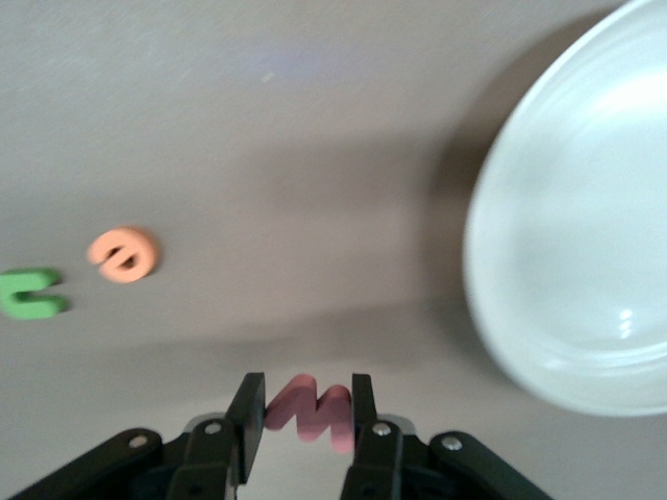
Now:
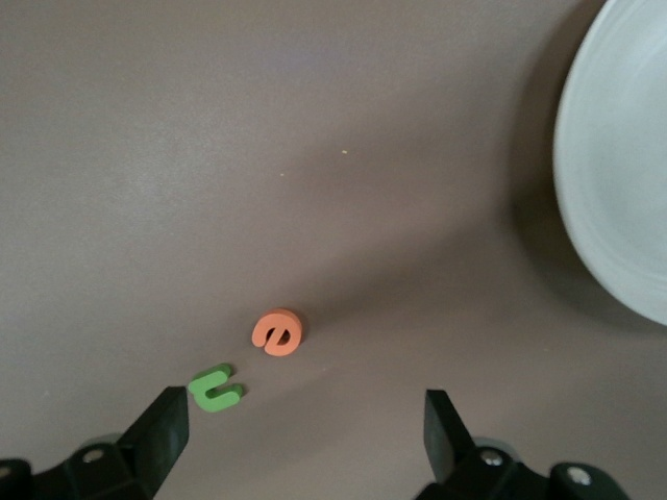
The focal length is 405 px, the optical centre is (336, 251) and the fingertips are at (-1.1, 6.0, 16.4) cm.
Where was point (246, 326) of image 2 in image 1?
[88, 234]
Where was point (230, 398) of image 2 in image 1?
[43, 310]
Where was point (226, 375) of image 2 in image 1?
[46, 282]
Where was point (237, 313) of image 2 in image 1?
[82, 214]
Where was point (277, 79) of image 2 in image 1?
out of view
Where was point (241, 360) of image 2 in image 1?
[70, 271]
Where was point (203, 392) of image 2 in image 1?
[11, 292]
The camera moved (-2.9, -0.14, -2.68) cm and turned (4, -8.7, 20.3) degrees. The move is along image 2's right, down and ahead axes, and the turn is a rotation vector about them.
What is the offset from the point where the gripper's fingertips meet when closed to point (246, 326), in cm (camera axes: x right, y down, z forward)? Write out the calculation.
In image 1: (88, 234)
Lens distortion: small
Without the rotation = (88, 234) rotated by (-4, 8.7, -20.3) degrees = (177, 333)
Shift in x = 177 - 246 = -69 px
Pixels from centre = 177 - 336 = -159 px
Depth = (focal length * move right - pixels from centre * move ahead) / shift = (405 * (-2.9) - (-159) * (-2.68)) / (-69) = (-1174.5 - 426.12) / (-69) = -1600.62 / (-69) = 23.2 cm
Right of the camera = (x - centre x) * depth / focal length = (246 - 336) * 23.2 / 405 = -5.2 cm
Down from the camera = (y - centre y) * depth / focal length = (326 - 251) * 23.2 / 405 = 4.3 cm
From the fingertips = (right, down, depth) - fingertips = (-5.2, 4.3, 23.2) - (-1.1, 6.0, 16.4) = (-4.1, -1.7, 6.8) cm
Between the fingers? no
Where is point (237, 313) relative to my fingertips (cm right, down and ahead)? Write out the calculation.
In image 1: (82, 214)
Lens distortion: small
Without the rotation = (82, 214) rotated by (-4, 8.7, -20.3) degrees = (166, 317)
Shift in x = 166 - 237 = -71 px
Pixels from centre = 166 - 336 = -170 px
Depth = (focal length * move right - pixels from centre * move ahead) / shift = (405 * (-2.9) - (-170) * (-2.68)) / (-71) = (-1174.5 - 455.6) / (-71) = -1630.1 / (-71) = 23.0 cm
Right of the camera = (x - centre x) * depth / focal length = (237 - 336) * 23.0 / 405 = -5.6 cm
Down from the camera = (y - centre y) * depth / focal length = (313 - 251) * 23.0 / 405 = 3.5 cm
From the fingertips = (right, down, depth) - fingertips = (-5.6, 3.5, 23.0) - (-1.1, 6.0, 16.4) = (-4.5, -2.5, 6.6) cm
Between the fingers? no
